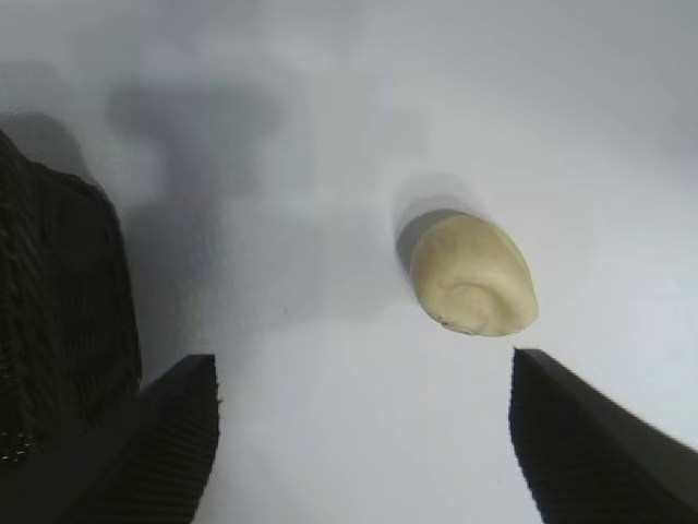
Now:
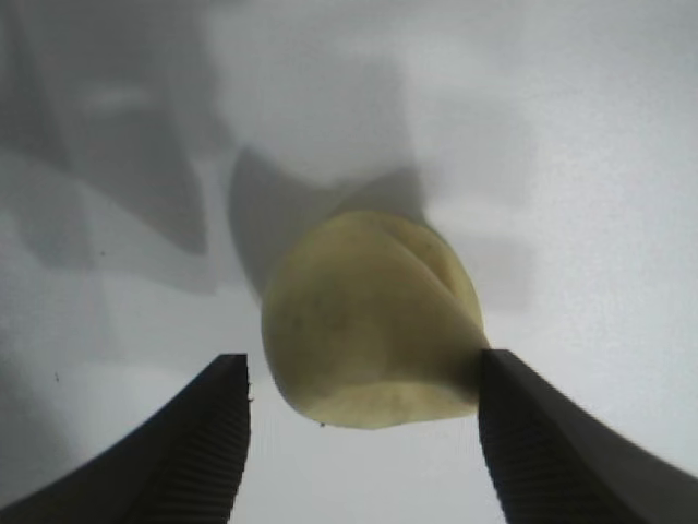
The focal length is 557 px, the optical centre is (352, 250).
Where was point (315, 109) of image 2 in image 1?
[447, 166]
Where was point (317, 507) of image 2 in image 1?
[428, 412]
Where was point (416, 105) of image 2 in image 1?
[502, 165]
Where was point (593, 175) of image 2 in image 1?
[603, 207]
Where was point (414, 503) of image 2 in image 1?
[491, 415]
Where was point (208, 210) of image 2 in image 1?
[383, 217]
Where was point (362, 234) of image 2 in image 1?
[472, 219]
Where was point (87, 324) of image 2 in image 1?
[306, 280]
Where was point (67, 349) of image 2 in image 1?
[292, 294]
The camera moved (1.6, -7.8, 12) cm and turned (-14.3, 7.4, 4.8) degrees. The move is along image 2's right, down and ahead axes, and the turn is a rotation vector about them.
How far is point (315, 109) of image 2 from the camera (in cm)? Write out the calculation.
In image 1: (447, 166)
Lens distortion: small
Corrected for the turn = (447, 166) rotated by (14.3, -7.4, -4.8) degrees = (364, 12)
Parallax in y = 12 - 109 = -97 px
Pixels from centre = 12 - 250 = -238 px
Depth = (focal length * move down - pixels from centre * move ahead) / parallax = (557 * (-7.8) - (-238) * 12) / (-97) = (-4344.6 - (-2856)) / (-97) = -1488.6 / (-97) = 15.3 cm
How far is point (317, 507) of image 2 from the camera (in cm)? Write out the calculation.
In image 1: (428, 412)
Lens distortion: small
Corrected for the turn = (428, 412) rotated by (14.3, -7.4, -4.8) degrees = (361, 264)
Parallax in y = 264 - 507 = -243 px
Pixels from centre = 264 - 250 = 14 px
Depth = (focal length * move down - pixels from centre * move ahead) / parallax = (557 * (-7.8) - 14 * 12) / (-243) = (-4344.6 - 168) / (-243) = -4512.6 / (-243) = 18.6 cm
